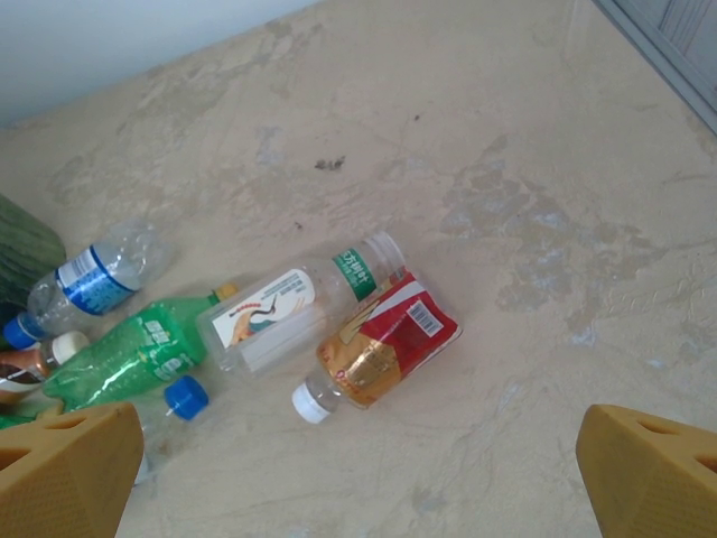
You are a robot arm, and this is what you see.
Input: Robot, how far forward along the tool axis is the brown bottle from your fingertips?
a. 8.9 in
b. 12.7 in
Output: a.
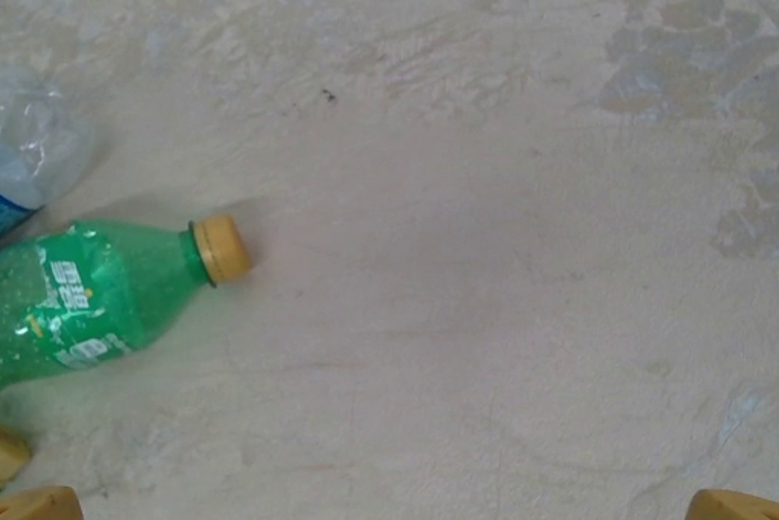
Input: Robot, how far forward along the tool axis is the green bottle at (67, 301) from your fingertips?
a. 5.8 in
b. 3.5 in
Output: a.
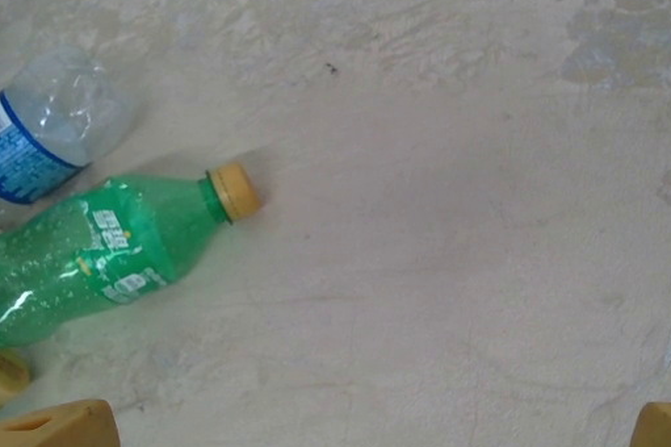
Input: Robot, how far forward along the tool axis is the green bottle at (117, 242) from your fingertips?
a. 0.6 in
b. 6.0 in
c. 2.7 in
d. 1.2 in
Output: b.
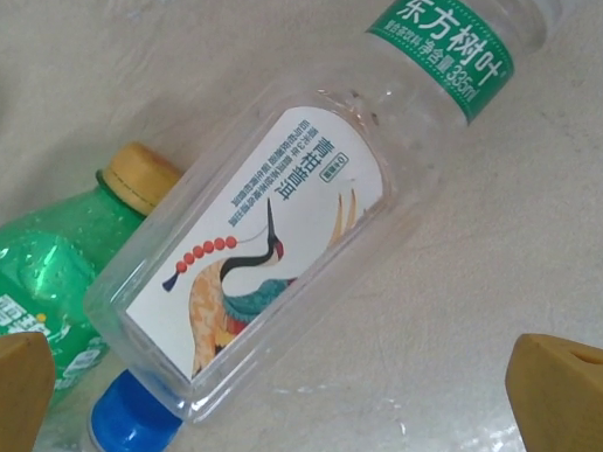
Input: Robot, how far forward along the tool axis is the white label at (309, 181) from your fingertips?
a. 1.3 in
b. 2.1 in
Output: a.
